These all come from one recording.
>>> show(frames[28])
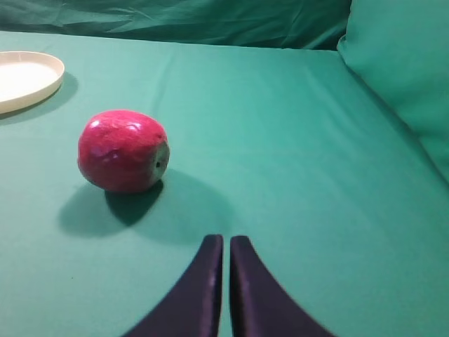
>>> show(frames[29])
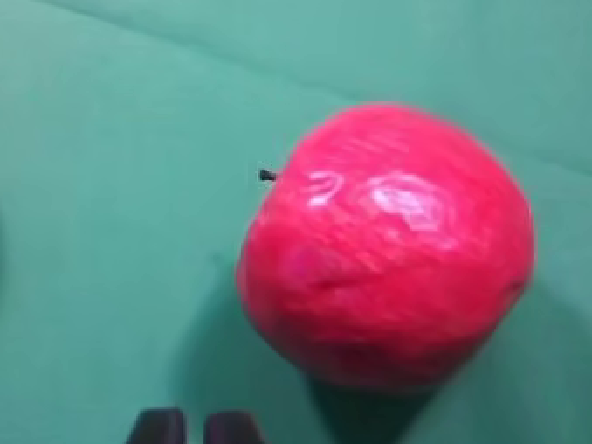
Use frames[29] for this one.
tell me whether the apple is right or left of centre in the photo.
Right

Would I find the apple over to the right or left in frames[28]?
Left

